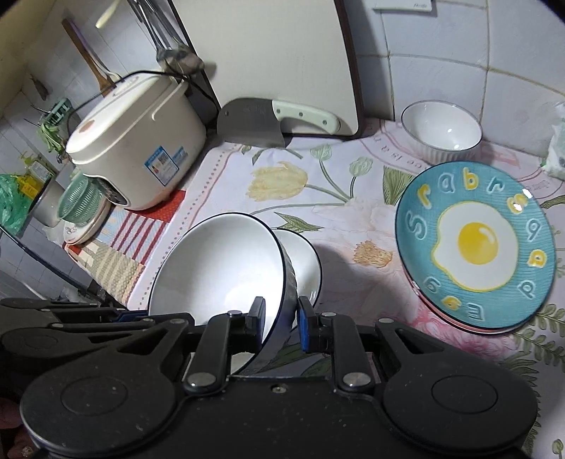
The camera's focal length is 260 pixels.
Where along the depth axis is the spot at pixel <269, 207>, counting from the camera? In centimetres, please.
37.6 centimetres.

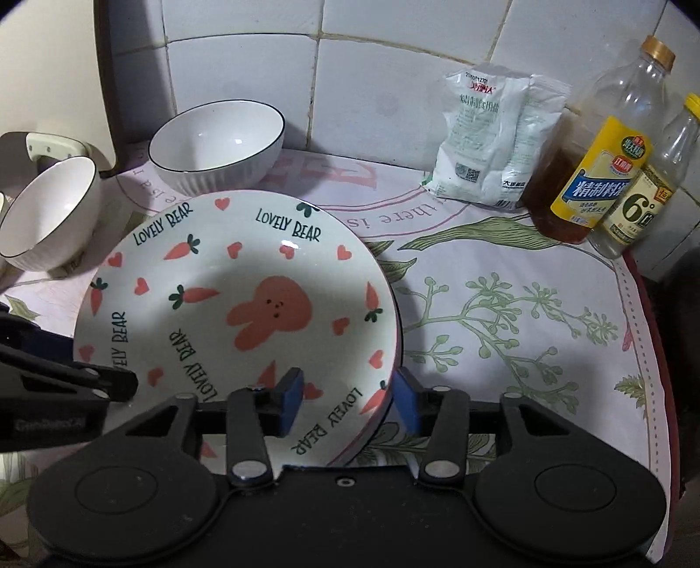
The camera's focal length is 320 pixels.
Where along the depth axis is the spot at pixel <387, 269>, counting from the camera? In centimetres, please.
24.8 centimetres.

